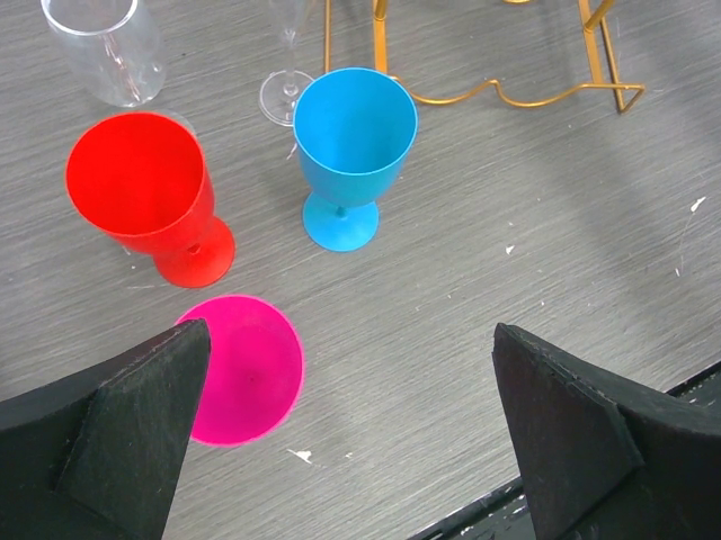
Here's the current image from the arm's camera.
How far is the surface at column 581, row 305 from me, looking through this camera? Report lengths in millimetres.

It's about 486 mm away.

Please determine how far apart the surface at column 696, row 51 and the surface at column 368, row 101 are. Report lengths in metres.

Estimated: 0.498 m.

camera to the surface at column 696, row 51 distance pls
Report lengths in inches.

Looks like 23.7 in.

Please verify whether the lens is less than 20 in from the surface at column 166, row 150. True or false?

true

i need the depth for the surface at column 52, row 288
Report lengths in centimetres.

The depth is 43.0 cm.

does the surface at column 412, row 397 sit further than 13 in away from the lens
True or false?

true

